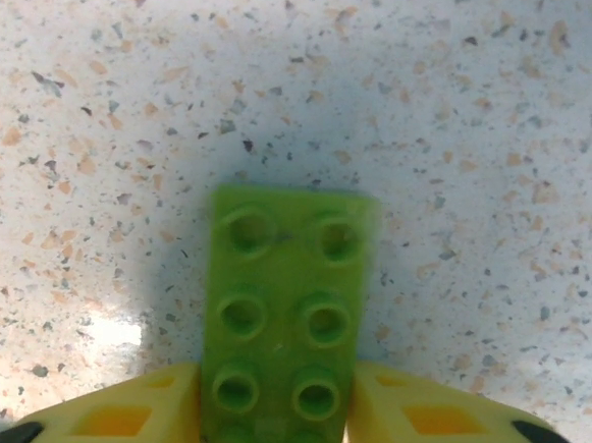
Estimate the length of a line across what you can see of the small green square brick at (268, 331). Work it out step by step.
Real size ≈ 3.0 cm
Opposite edges: (205, 327), (356, 337)
Size in the image = sqrt((356 - 205)^2 + (337 - 327)^2) = 151 px
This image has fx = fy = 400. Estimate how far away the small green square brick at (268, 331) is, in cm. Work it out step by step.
Depth = focal length * real size / size in the image = 400 * 3.0 / 151 = 7.9 cm
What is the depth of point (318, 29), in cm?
7.6
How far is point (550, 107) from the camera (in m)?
0.078
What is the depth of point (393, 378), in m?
0.080
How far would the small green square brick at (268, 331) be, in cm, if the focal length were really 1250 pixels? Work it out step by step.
Depth = focal length * real size / size in the image = 1250 * 3.0 / 151 = 24.8 cm
